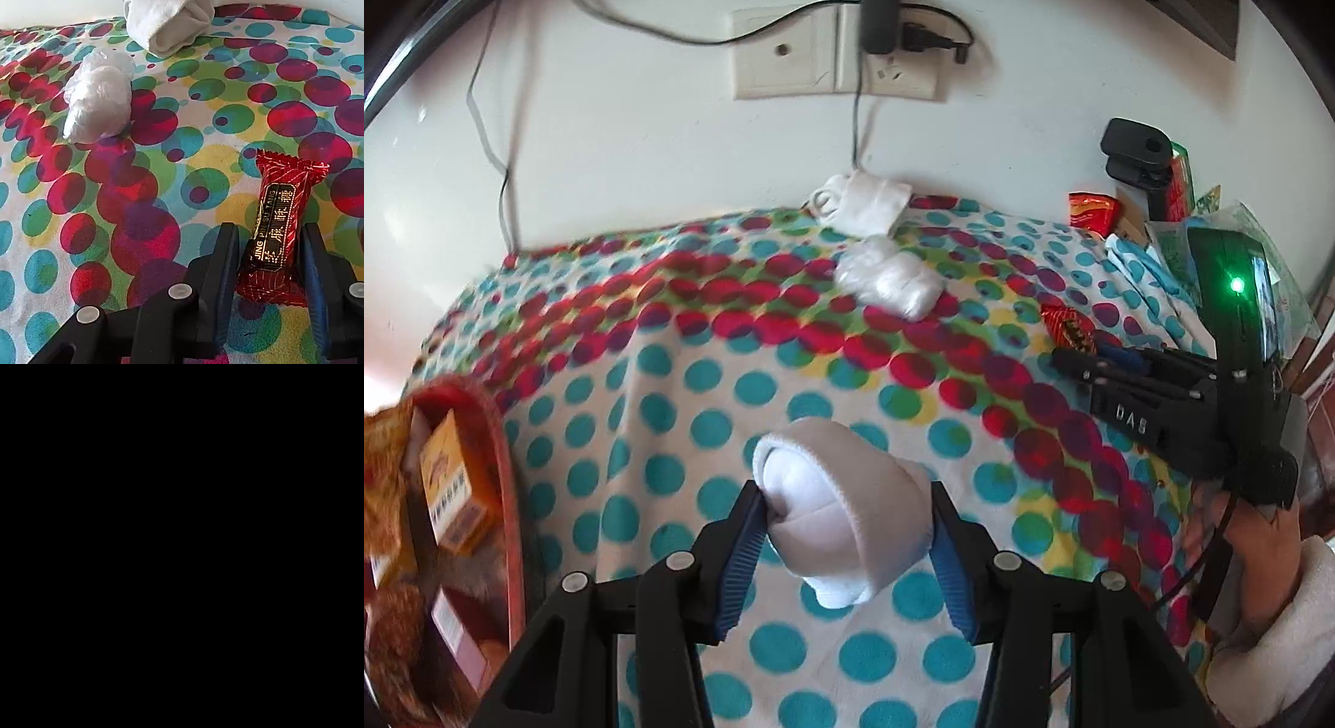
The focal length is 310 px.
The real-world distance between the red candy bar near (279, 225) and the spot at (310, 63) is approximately 0.135 meters.
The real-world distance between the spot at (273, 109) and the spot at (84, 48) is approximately 0.211 meters.
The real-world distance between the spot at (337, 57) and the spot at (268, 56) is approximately 0.051 meters.
